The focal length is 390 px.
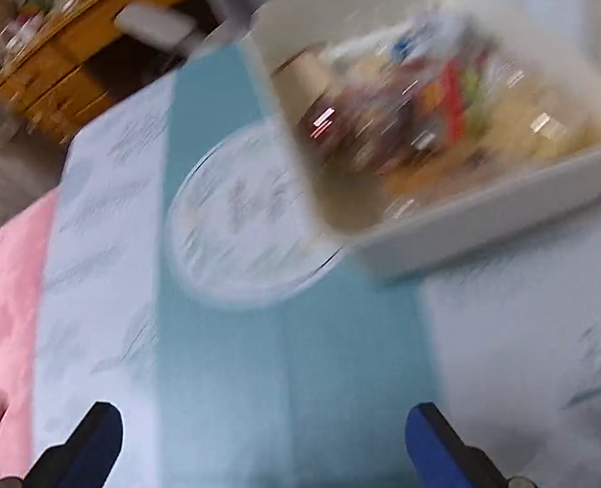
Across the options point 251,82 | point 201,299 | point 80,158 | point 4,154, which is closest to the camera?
point 201,299

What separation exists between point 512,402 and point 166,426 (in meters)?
0.275

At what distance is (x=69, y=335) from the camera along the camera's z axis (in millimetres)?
379

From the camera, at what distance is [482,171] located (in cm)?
21.5

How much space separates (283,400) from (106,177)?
39.1 cm

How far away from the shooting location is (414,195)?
22.9 centimetres

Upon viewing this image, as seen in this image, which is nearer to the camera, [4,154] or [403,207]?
[403,207]

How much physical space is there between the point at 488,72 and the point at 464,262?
0.537 feet

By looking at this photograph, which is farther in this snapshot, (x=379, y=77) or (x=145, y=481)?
(x=379, y=77)

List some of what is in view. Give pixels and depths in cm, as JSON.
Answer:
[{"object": "white rectangular bin", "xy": [484, 230], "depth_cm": 24.1}, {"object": "pink quilt", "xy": [2, 280], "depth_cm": 72.7}]

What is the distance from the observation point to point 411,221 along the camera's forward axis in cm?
20.5

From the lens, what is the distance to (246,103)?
441 mm

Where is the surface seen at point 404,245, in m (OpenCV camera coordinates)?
(0.063, 0.000, 0.230)

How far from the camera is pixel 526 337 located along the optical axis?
0.235 metres

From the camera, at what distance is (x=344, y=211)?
0.286m

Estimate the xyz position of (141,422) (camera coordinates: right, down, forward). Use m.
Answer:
(-0.142, 0.158, 0.300)

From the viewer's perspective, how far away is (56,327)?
0.393 metres

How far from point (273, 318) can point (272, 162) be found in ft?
0.525
